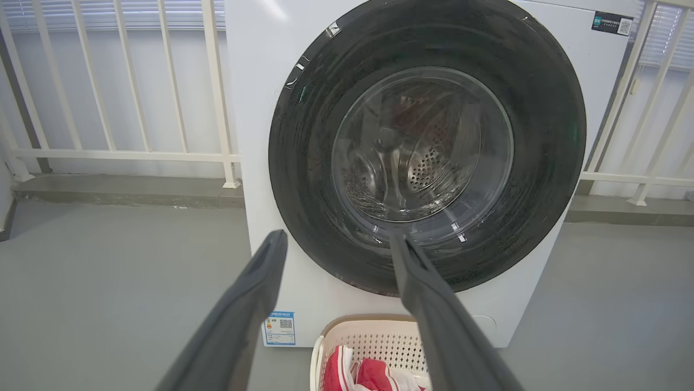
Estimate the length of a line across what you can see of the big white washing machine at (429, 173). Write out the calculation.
Physical span ≈ 50.9 cm
Edges: (242, 173), (578, 173)
Span in the image = 578 − 242 = 336 px
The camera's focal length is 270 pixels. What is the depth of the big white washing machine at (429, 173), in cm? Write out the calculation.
Distance from the camera = focal length × physical span / span in the image = 270 × 50.9 / 336 = 40.9 cm
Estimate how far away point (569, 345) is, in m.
0.633
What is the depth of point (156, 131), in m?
1.186
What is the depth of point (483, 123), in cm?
41.2
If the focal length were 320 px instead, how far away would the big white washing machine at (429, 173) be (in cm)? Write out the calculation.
Distance from the camera = focal length × physical span / span in the image = 320 × 50.9 / 336 = 48.5 cm
